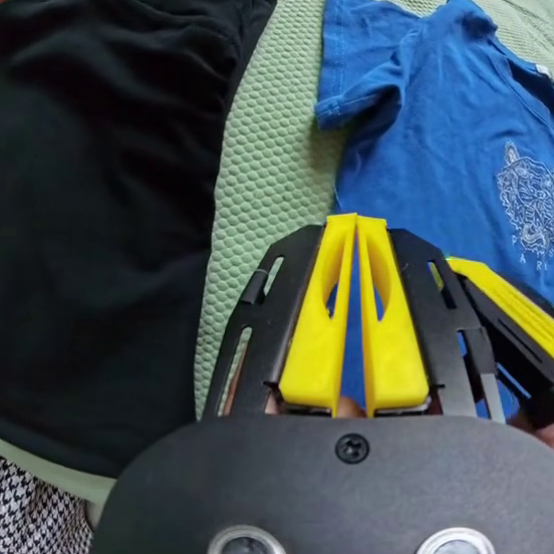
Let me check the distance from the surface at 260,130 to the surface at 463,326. About 16.9 centimeters.
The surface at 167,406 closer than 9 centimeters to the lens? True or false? false
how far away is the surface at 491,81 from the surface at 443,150 Straight line: 11.8 centimeters.
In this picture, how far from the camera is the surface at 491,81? 17.8 centimeters, roughly.
